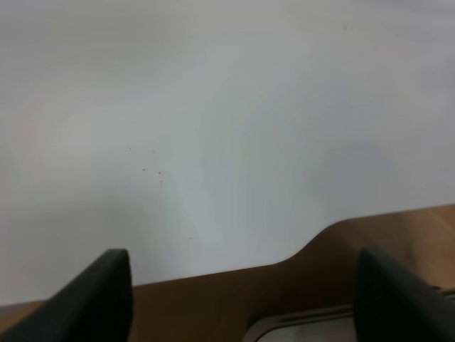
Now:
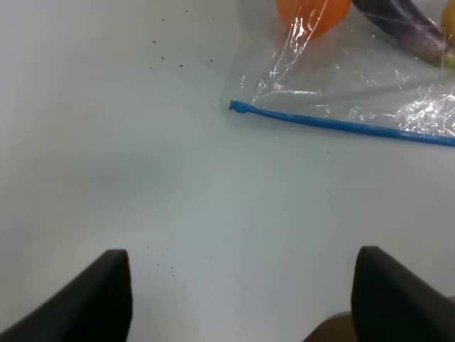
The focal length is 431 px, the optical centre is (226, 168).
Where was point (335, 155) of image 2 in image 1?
[360, 25]
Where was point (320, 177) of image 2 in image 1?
[339, 55]
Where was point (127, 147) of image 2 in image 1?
[91, 16]
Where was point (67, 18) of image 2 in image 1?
out of view
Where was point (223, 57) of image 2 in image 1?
out of view
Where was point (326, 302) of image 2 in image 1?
[336, 209]
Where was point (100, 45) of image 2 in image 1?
out of view
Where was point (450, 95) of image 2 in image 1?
out of view
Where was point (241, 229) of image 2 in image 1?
[240, 124]
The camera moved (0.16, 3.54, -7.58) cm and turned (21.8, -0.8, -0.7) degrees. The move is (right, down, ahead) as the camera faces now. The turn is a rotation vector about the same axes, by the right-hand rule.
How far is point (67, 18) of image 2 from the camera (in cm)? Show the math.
Same point in image 1: out of view, so can't triangulate
Depth by eye ~ 45.5 cm
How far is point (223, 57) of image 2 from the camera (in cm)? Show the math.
Same point in image 1: out of view, so can't triangulate
Depth by eye ~ 44.4 cm
